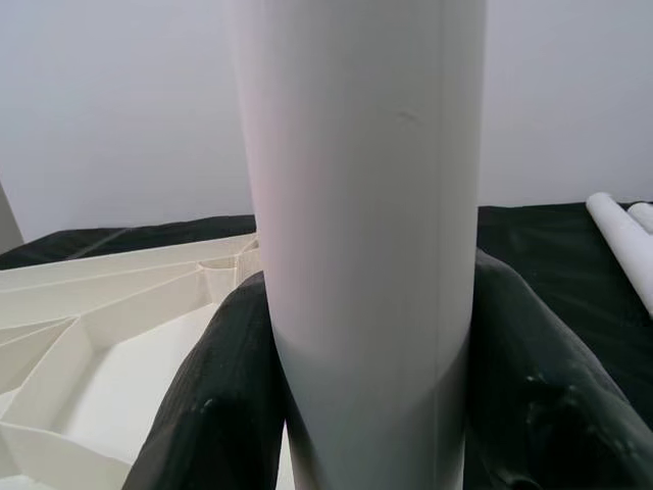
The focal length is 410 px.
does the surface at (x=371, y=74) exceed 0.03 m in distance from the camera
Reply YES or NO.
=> YES
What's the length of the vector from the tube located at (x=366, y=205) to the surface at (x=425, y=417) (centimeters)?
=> 3.5 cm
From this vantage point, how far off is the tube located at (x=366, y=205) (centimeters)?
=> 5.6 cm
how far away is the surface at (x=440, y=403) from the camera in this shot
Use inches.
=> 2.6 in
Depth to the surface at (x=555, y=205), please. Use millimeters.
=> 494 mm
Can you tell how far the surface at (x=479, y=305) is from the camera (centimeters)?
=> 6.6 cm
